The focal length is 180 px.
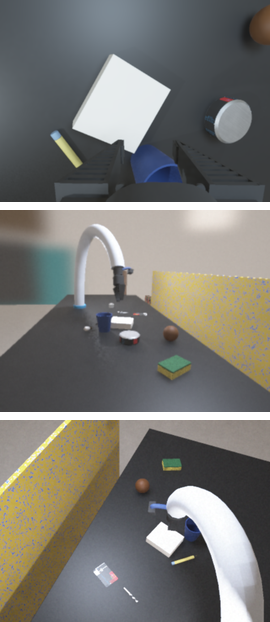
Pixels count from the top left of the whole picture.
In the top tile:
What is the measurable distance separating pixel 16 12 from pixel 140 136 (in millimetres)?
233

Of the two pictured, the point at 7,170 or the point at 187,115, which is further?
the point at 187,115

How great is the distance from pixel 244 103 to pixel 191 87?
102 millimetres

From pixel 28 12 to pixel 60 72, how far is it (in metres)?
0.08

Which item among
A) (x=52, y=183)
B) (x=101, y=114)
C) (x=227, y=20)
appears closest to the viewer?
(x=101, y=114)

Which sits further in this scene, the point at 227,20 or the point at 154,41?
the point at 227,20

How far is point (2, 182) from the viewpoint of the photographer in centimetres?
25.4

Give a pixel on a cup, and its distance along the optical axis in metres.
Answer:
(152, 163), 0.248 metres

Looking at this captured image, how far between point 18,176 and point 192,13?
0.37m

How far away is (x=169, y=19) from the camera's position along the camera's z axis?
278 millimetres

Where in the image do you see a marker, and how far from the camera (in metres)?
(66, 148), 0.262 metres

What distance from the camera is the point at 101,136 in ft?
0.83

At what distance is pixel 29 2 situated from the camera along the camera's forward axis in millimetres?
219

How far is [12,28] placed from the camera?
0.718ft

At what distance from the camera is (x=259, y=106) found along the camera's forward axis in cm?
38.3

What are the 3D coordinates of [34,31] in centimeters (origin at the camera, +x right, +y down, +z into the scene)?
(-13.0, -9.0, 22.7)

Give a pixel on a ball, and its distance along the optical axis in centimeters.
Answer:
(266, 25), 28.2 centimeters

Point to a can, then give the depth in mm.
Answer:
(228, 119), 316 mm

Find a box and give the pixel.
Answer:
(120,104)

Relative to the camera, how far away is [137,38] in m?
0.27

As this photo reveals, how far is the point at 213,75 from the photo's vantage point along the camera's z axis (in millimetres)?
327

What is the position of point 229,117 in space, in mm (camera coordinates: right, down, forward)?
(170, 29, 316)
